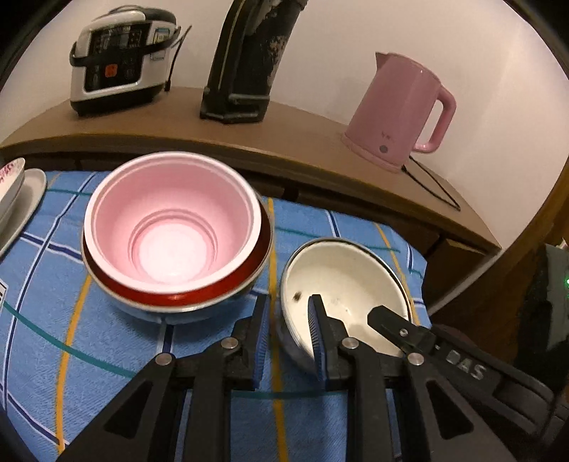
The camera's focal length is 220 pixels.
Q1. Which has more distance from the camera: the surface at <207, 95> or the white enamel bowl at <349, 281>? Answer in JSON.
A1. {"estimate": "surface at <207, 95>"}

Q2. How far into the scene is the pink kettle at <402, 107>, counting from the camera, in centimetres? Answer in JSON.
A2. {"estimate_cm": 29.4}

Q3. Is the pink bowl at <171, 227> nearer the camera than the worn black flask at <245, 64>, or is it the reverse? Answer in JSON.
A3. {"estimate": "pink bowl"}

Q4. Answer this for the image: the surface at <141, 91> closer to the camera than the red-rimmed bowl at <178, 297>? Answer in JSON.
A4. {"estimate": false}

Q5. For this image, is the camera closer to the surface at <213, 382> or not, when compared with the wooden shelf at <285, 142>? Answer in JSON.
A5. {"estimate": true}

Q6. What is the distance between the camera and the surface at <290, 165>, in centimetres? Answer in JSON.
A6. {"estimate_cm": 25.9}

